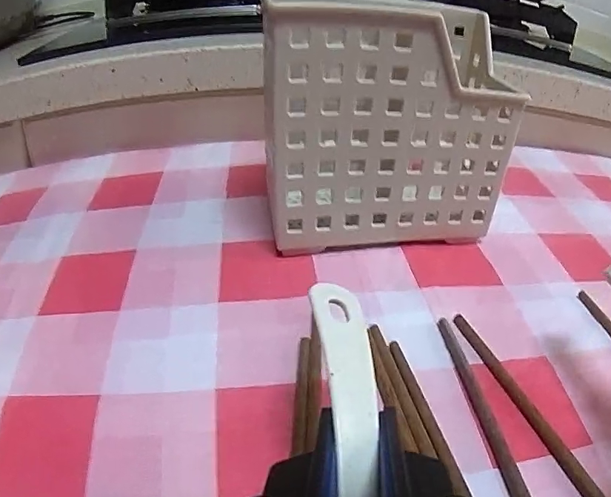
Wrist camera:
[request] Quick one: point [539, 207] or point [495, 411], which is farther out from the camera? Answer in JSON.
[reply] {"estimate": "point [539, 207]"}
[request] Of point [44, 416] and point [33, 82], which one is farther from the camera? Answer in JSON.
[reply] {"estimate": "point [33, 82]"}
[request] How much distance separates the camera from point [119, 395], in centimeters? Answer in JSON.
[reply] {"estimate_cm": 19.2}
